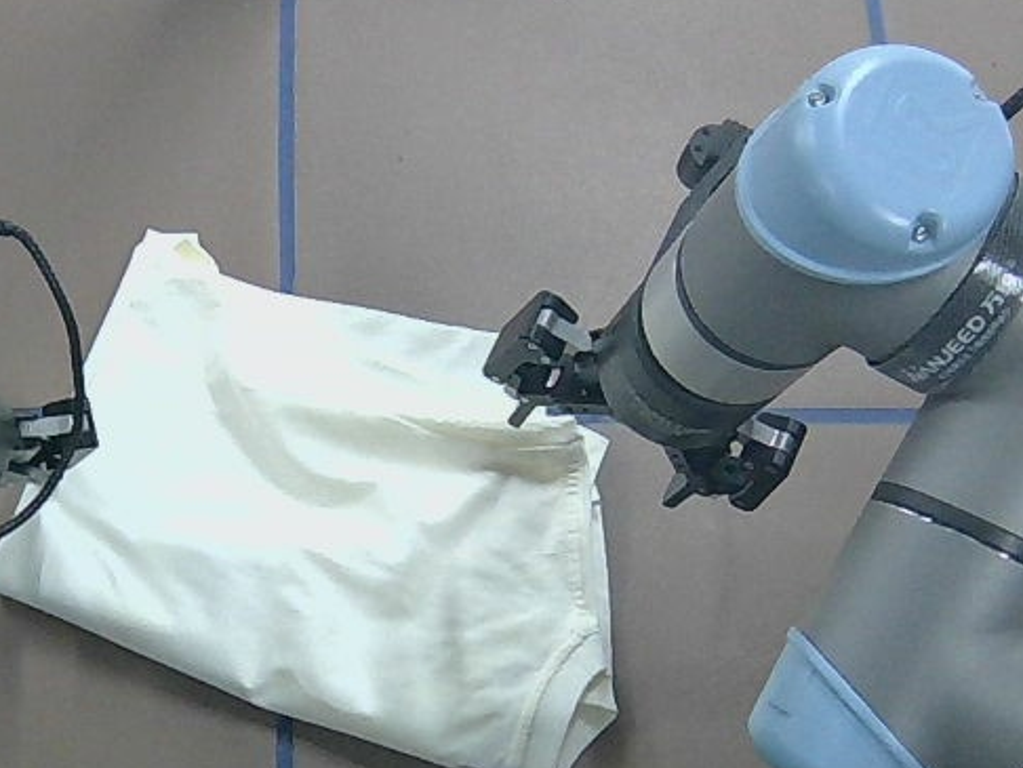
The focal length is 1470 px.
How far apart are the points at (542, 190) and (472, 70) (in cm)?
10.1
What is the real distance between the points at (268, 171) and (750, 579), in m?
0.407
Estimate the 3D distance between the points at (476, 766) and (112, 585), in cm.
22.6
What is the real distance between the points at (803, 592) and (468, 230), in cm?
30.9
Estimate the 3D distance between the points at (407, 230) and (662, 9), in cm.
25.9
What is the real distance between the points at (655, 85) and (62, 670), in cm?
55.3
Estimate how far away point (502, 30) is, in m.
1.001
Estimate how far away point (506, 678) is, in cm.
81.6
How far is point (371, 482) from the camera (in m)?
0.856
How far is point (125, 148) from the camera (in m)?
0.971
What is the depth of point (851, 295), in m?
0.500
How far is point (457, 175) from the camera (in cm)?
96.8
